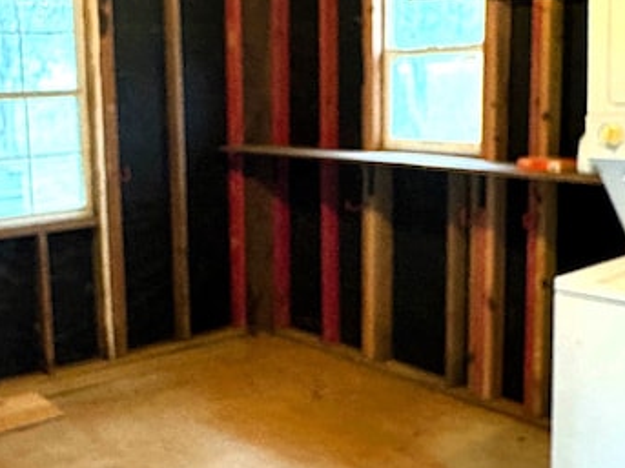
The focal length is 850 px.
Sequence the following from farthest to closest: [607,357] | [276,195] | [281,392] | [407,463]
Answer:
[276,195], [281,392], [407,463], [607,357]

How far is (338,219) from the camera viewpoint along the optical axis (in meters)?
4.33

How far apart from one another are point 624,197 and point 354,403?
1.74 m

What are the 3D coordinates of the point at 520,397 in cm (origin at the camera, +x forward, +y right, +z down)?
(366, 85, 67)

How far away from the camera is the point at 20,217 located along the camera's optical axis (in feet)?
12.7

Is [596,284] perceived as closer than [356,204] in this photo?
Yes

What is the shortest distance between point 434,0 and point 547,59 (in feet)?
2.17

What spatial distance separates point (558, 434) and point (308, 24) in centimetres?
253

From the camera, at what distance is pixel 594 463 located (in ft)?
7.63

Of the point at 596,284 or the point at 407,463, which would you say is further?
the point at 407,463

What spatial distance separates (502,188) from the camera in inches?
141

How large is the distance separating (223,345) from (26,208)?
4.18 feet

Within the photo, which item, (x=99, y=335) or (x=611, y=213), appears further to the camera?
(x=99, y=335)

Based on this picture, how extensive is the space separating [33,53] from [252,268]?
1.63m

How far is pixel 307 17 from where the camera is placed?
14.0 ft

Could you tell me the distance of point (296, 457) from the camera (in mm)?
3197

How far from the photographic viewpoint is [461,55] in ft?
12.0

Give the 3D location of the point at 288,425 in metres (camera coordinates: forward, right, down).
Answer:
(3.50, -0.10, 0.77)

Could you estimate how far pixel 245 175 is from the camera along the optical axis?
4.56 meters

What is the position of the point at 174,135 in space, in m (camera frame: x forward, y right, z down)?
(4.28, -0.70, -0.50)

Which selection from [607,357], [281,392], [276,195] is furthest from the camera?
[276,195]

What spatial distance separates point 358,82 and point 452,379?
4.67 feet

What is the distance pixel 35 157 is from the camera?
389 cm
